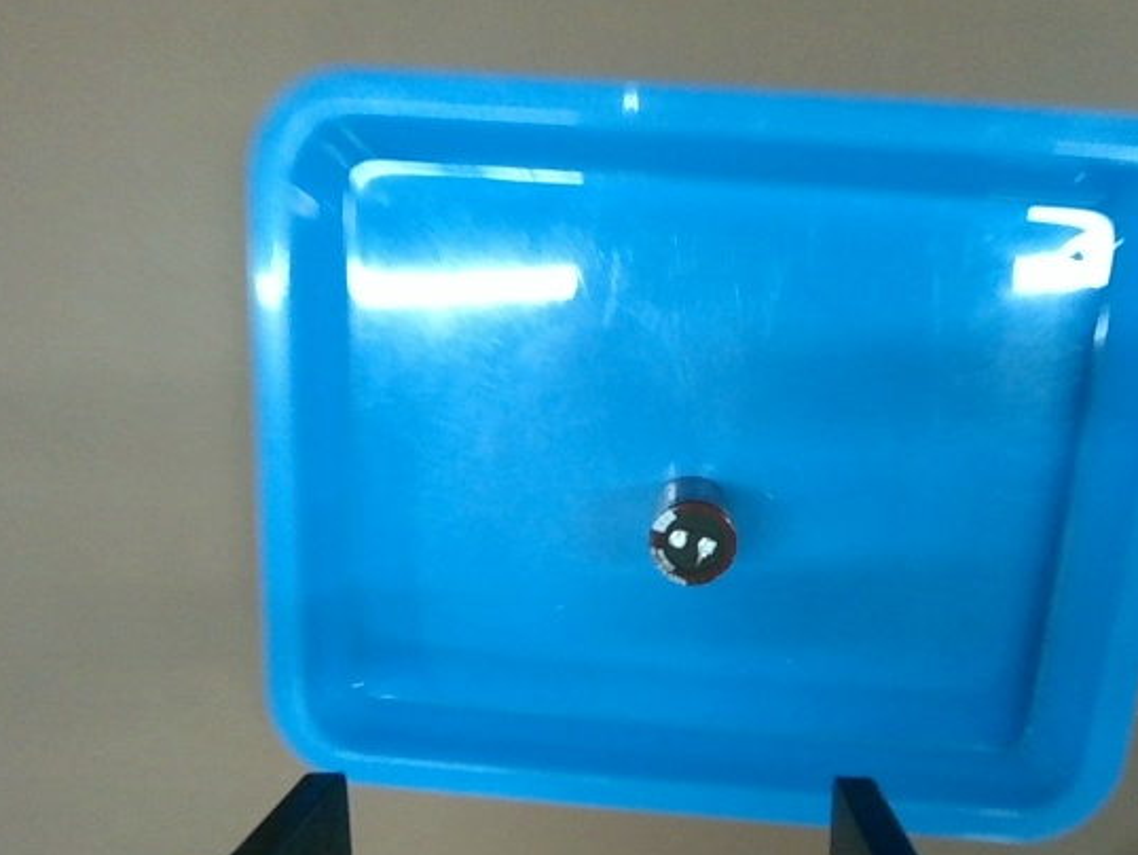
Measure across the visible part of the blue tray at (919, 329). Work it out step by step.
Real span ≈ 26.1 cm
Opposite edges: (703, 812), (752, 94)
Span in the image = √((752 - 703)² + (812 - 94)²) = 720 px
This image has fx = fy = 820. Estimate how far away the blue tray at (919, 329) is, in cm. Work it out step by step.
Distance = focal length × real span / span in the image = 820 × 26.1 / 720 = 29.7 cm
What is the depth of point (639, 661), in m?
0.34
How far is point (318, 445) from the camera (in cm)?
30.9
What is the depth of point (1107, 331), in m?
0.30
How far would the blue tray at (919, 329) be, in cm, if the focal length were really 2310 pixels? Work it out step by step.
Distance = focal length × real span / span in the image = 2310 × 26.1 / 720 = 83.7 cm
